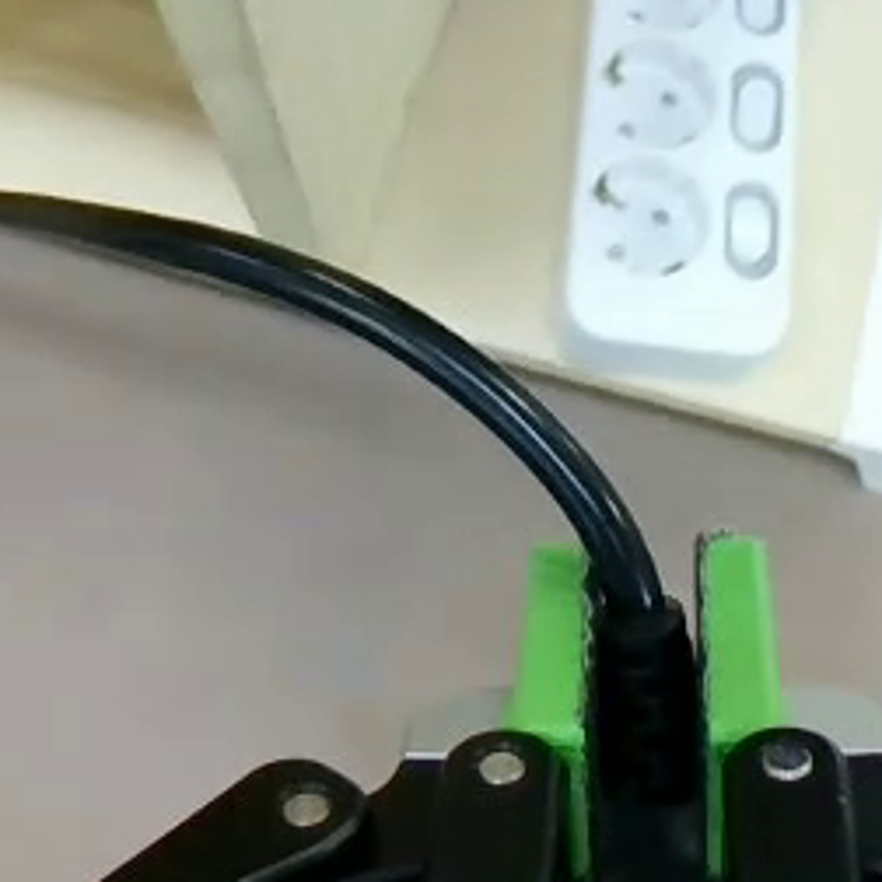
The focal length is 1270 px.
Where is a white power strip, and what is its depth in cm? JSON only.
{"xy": [687, 176], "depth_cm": 39.0}
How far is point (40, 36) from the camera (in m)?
0.395
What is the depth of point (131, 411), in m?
0.433
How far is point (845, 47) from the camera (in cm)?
45.8
